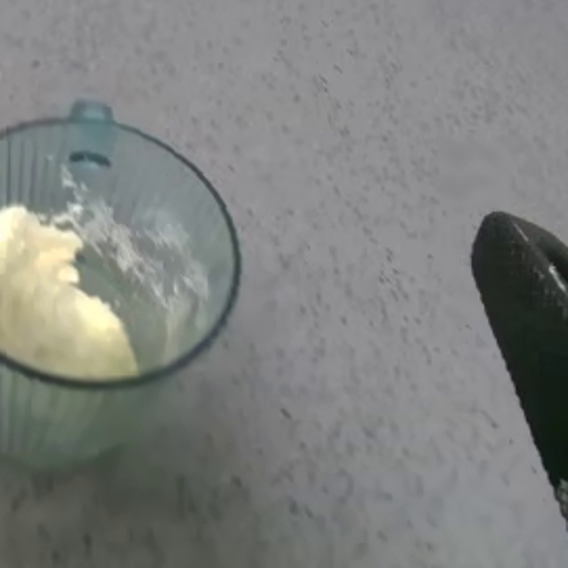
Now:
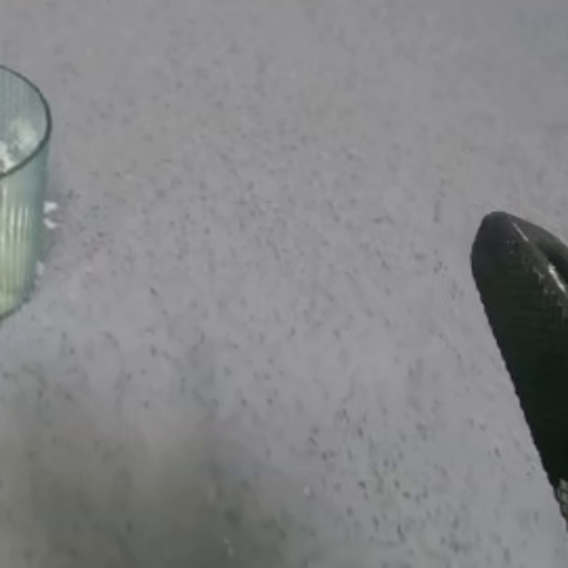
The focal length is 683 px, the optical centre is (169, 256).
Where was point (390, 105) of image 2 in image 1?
[538, 145]
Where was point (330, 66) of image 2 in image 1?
[466, 83]
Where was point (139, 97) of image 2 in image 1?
[249, 114]
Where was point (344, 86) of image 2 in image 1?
[485, 115]
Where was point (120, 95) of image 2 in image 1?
[225, 109]
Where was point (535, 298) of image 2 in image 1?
on the gripper
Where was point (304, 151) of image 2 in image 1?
[448, 206]
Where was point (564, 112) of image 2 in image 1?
out of view
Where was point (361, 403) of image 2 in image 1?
out of view
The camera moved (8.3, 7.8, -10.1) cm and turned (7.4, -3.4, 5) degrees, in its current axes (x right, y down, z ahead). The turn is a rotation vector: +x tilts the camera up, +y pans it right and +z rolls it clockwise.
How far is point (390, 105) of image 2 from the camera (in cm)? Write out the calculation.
Match in image 1: (538, 145)
Lens distortion: small
Corrected for the turn = (538, 145) rotated by (-7.4, 3.4, -5) degrees = (578, 198)
Disparity in x = 578 − 390 = 188 px
Pixels from centre = 578 − 169 = 409 px
Depth = (focal length × move right − pixels from centre × move ahead) ÷ disparity = (683 × 8.3 − 409 × (-10.1)) ÷ 188 = (5668.9 − (-4130.9)) ÷ 188 = 9799.8 ÷ 188 = 52.1 cm
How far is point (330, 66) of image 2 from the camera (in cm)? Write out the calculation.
Match in image 1: (466, 83)
Lens distortion: small
Corrected for the turn = (466, 83) rotated by (-7.4, 3.4, -5) degrees = (494, 144)
Disparity in x = 494 − 330 = 164 px
Pixels from centre = 494 − 169 = 325 px
Depth = (focal length × move right − pixels from centre × move ahead) ÷ disparity = (683 × 8.3 − 325 × (-10.1)) ÷ 164 = (5668.9 − (-3282.5)) ÷ 164 = 8951.4 ÷ 164 = 54.6 cm
